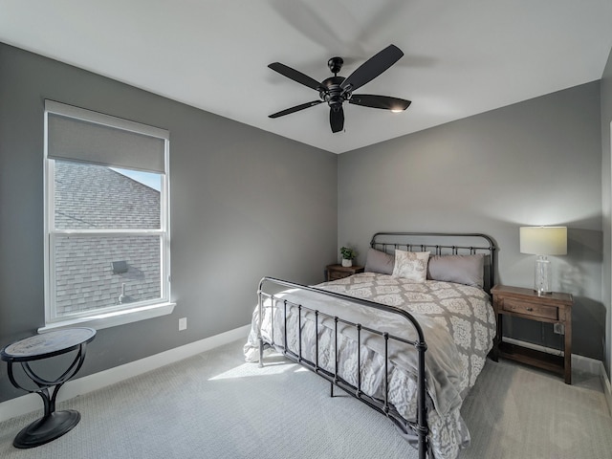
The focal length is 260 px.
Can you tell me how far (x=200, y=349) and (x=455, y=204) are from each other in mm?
3550

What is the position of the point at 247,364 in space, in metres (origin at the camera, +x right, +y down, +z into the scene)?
(-0.59, 1.35, 2.65)

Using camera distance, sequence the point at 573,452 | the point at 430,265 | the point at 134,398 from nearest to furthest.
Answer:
the point at 573,452 → the point at 134,398 → the point at 430,265

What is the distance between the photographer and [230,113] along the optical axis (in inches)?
122

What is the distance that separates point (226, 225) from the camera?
3.19 metres

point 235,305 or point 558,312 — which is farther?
point 235,305

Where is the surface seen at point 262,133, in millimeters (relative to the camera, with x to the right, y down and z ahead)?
(-589, -1301, 3586)

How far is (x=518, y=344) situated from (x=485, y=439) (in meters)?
1.66

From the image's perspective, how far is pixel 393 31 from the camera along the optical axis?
1.83 m

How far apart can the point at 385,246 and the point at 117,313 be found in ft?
11.3

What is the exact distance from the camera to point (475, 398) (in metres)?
2.11

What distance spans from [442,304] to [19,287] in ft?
10.9

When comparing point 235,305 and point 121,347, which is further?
point 235,305

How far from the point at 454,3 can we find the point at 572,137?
2.06 meters

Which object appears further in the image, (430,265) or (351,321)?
(430,265)

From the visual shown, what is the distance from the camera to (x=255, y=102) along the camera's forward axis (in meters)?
2.84

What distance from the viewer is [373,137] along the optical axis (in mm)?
3934

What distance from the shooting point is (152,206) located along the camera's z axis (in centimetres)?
268

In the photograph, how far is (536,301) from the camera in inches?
95.9

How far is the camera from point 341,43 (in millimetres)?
1948

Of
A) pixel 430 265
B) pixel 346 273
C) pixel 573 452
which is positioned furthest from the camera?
pixel 346 273

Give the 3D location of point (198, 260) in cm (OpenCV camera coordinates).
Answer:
(-120, 35, 295)

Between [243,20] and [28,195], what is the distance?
2.04 meters
